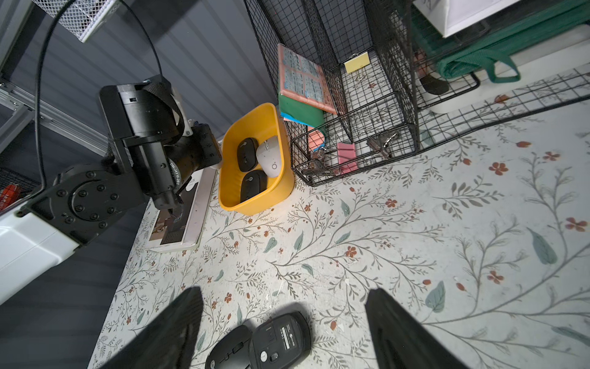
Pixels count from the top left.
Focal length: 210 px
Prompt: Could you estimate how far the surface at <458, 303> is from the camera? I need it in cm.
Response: 23.0cm

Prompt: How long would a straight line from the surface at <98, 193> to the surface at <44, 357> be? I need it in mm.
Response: 648mm

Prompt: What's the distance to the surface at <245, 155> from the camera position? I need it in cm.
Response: 51.3cm

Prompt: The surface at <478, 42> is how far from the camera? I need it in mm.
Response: 211mm

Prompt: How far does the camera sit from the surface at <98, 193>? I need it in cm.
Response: 19.5cm

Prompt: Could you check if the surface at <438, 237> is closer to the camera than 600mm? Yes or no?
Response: yes

